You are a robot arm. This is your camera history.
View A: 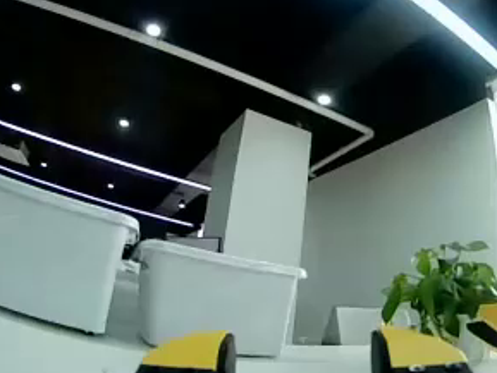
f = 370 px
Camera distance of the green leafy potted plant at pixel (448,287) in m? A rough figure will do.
0.7

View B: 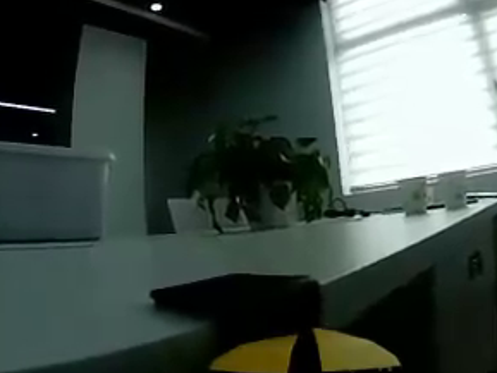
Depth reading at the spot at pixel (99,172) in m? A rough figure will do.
1.0

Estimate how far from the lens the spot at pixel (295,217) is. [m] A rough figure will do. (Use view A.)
3.3

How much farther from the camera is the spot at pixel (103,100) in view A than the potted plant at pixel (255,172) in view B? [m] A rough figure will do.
2.9

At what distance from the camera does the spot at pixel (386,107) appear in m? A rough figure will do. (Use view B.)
2.4

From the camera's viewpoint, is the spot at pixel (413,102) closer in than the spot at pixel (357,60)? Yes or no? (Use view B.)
yes

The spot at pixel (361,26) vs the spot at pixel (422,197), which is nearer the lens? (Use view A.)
spot at pixel (361,26)

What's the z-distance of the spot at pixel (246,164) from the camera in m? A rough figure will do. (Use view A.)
3.2

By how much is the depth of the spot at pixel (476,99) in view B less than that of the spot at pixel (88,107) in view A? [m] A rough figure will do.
2.2

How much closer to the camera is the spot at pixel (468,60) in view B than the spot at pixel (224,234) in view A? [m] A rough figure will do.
1.0

